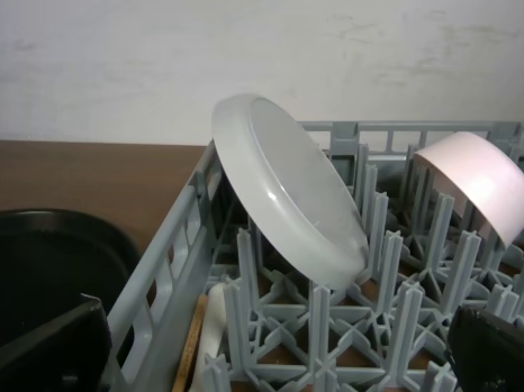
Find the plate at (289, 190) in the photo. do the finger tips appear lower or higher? lower
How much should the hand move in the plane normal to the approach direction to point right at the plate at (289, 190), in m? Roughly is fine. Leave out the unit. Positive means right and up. 0.01, -0.03
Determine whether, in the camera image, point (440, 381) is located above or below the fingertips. below
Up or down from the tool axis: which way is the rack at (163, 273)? down
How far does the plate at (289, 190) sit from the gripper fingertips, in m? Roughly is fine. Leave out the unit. 0.15
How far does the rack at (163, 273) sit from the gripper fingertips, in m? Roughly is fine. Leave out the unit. 0.17
